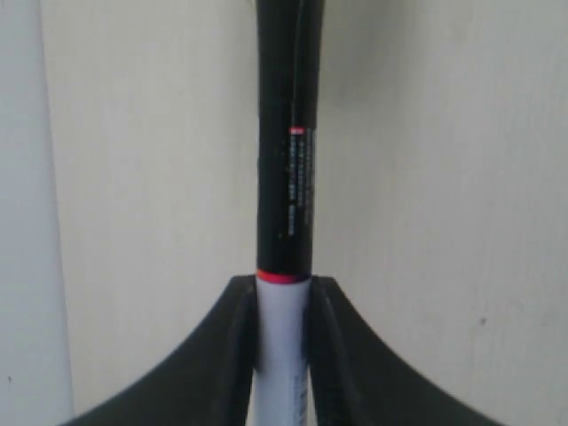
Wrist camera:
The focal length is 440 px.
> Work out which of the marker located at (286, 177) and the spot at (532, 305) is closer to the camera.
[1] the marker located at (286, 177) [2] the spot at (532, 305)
1
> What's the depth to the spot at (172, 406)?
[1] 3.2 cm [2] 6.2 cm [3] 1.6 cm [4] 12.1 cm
2
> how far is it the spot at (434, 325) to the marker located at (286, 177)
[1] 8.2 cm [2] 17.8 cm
1
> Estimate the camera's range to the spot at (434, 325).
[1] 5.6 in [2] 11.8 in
1
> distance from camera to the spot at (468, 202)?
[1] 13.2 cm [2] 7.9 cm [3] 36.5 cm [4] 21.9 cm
1
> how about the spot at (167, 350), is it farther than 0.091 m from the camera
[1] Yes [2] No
1
